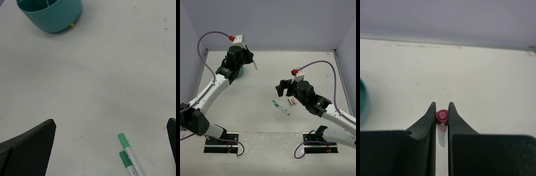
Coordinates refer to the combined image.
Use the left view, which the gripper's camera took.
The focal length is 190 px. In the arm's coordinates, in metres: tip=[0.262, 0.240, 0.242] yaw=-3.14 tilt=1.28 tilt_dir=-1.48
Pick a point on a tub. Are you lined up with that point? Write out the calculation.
Tub: at (53, 10)
Going straight down, the gripper lands at: (145, 152)
Error right in the image ~ -0.184 m
Error up in the image ~ 0.316 m
Image right, in the arm's axes = (cos(yaw), sin(yaw)) = (cos(-3.14), sin(-3.14)) = (-1.000, -0.002)
Image up, in the arm's axes = (-sin(yaw), cos(yaw)) = (0.002, -1.000)
Move = error right * image right + error up * image up = -0.184 * (-1.000, -0.002) + 0.316 * (0.002, -1.000) = (0.185, -0.316) m
New position = tip + move = (0.262, 0.240) + (0.185, -0.316) = (0.447, -0.076) m
Length of the move = sqrt(0.185**2 + (-0.316)**2) = 0.366 m
Lined up (within 0.02 m)? 0.366 >= 0.02, so no
